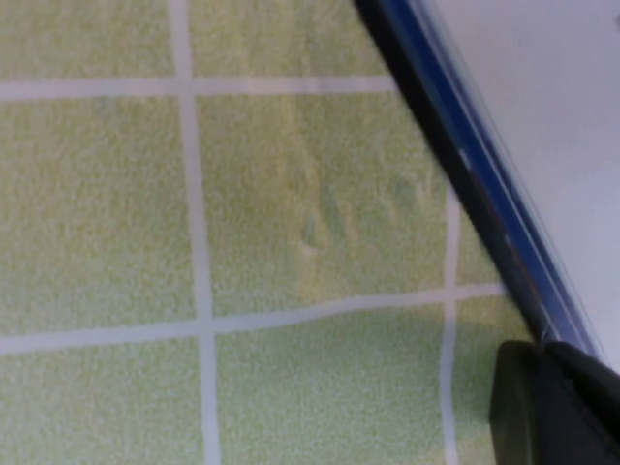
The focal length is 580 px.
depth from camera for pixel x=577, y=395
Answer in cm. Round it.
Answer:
The depth is 9 cm.
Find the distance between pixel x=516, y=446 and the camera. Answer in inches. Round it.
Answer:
Somewhere near 4 in.
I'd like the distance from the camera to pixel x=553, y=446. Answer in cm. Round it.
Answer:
Maybe 8 cm.
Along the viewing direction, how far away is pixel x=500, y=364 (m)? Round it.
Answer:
About 0.11 m.
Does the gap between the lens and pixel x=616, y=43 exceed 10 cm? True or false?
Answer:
true
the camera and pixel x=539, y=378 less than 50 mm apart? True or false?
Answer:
false
